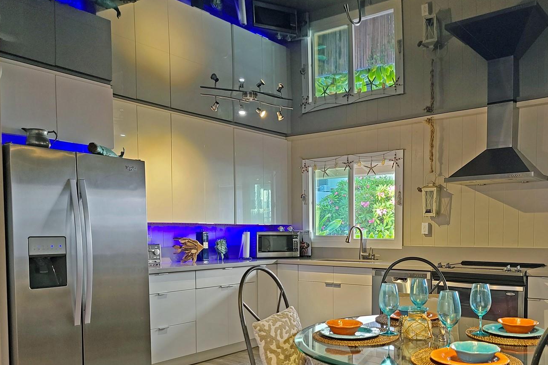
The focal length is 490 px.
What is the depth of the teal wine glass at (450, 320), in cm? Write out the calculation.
Edges: (448, 290), (448, 344)
Actual span ≈ 20.6 cm
Apparent span = 344 - 290 = 54 px
Distance from the camera = focal length · actual span / apparent span = 490 · 20.6 / 54 = 186.9 cm
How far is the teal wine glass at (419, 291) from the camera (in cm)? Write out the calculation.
Edges: (419, 277), (419, 309)
Actual span ≈ 16.4 cm
Apparent span = 309 - 277 = 32 px
Distance from the camera = focal length · actual span / apparent span = 490 · 16.4 / 32 = 251.1 cm
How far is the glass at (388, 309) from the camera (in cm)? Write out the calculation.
Edges: (389, 282), (389, 335)
Actual span ≈ 23.5 cm
Apparent span = 335 - 282 = 53 px
Distance from the camera = focal length · actual span / apparent span = 490 · 23.5 / 53 = 217.3 cm
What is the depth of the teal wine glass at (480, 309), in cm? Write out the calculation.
Edges: (480, 283), (480, 335)
Actual span ≈ 23.2 cm
Apparent span = 335 - 283 = 52 px
Distance from the camera = focal length · actual span / apparent span = 490 · 23.2 / 52 = 218.6 cm
